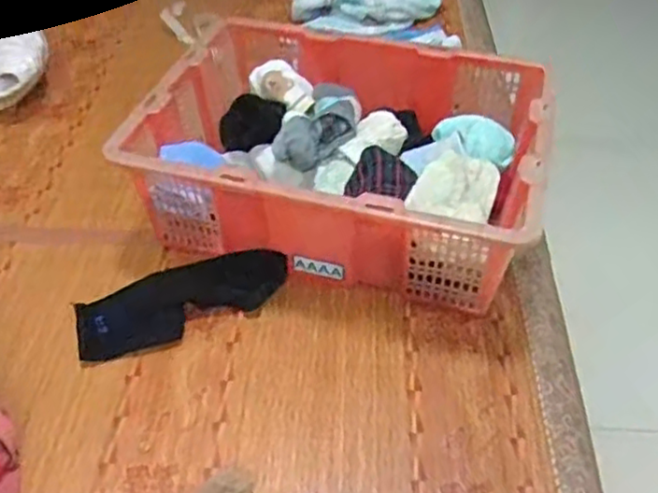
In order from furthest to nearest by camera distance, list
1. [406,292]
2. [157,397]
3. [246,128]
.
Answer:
[246,128]
[406,292]
[157,397]

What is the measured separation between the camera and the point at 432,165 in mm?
770

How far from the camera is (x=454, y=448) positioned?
2.183 ft

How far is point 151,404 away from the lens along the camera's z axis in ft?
2.292

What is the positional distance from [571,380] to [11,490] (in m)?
0.563

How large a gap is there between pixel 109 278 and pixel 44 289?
2.98 inches

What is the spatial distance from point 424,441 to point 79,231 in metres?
0.503

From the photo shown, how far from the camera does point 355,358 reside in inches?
29.19

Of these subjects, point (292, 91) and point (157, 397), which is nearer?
point (157, 397)

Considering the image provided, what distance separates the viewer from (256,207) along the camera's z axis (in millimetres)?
742

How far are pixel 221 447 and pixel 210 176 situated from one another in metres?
0.273

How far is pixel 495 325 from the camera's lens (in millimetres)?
769

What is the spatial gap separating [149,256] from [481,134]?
43.0 cm

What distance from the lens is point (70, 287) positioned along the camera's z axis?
0.804m

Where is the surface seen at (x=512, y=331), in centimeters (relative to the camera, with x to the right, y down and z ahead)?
(20.5, 9.5, 76.4)

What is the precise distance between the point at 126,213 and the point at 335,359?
1.132 ft

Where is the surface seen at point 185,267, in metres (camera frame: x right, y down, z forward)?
(-0.171, 0.025, 0.818)

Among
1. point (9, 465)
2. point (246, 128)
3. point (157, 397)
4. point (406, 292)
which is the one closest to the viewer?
point (9, 465)

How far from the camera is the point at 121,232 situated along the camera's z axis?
86.0 centimetres

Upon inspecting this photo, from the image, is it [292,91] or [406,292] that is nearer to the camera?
[406,292]

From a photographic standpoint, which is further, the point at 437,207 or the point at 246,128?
the point at 246,128

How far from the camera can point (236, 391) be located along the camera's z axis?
28.01 inches

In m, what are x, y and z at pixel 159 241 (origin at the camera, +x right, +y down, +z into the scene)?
(-0.206, -0.006, 0.833)
